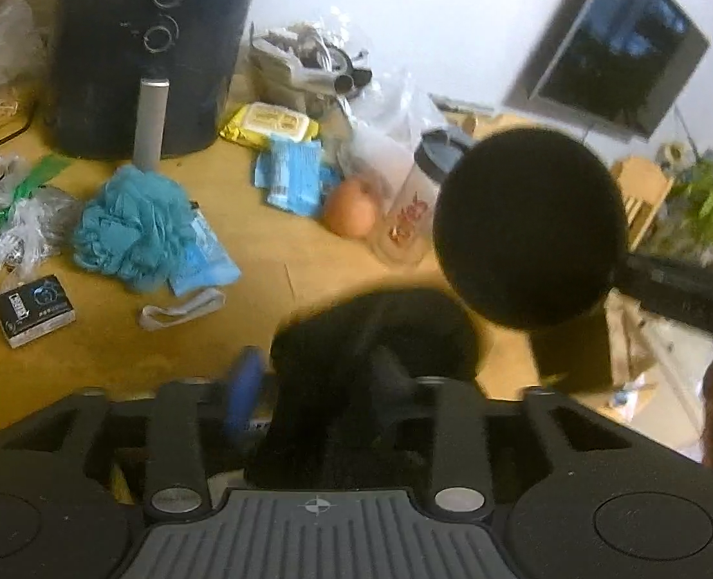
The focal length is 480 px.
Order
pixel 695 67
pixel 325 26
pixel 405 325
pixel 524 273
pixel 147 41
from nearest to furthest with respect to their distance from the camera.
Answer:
pixel 405 325 < pixel 524 273 < pixel 147 41 < pixel 325 26 < pixel 695 67

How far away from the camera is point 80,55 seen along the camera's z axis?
1.382 ft

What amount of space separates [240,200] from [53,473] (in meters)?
0.572

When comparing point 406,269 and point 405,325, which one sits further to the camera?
point 406,269

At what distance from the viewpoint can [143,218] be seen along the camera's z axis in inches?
15.84

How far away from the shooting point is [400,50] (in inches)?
41.50

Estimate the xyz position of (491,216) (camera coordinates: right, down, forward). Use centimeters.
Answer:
(8.3, -4.3, 28.2)

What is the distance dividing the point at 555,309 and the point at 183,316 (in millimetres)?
345

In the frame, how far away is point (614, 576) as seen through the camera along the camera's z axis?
0.046 m

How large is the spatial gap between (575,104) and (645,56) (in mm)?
352

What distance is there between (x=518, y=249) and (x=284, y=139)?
1.555ft

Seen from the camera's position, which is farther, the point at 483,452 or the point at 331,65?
the point at 331,65

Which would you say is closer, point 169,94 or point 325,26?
point 169,94

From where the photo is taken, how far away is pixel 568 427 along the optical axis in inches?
3.40

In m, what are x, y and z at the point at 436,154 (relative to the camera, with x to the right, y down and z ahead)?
(0.092, -0.151, 0.520)

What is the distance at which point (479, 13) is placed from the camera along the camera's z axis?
40.96 inches

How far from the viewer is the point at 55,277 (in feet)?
1.294

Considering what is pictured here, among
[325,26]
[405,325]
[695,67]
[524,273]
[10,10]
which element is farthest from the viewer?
[695,67]

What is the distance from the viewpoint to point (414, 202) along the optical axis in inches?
22.13

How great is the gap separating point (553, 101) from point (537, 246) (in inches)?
48.91

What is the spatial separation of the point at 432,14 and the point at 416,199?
2.341 feet

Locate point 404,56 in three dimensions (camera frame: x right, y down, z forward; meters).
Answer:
(0.127, -0.569, 1.072)

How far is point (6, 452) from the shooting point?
6.2cm
